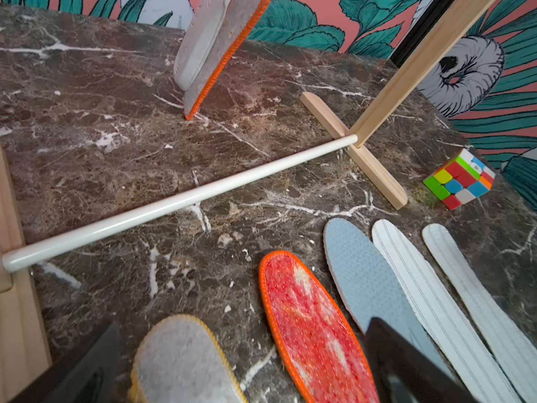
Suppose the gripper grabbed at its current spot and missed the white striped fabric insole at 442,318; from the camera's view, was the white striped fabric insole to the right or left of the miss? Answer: right
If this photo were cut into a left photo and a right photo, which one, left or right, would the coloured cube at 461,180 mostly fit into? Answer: right
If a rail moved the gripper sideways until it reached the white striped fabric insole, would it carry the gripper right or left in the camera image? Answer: right
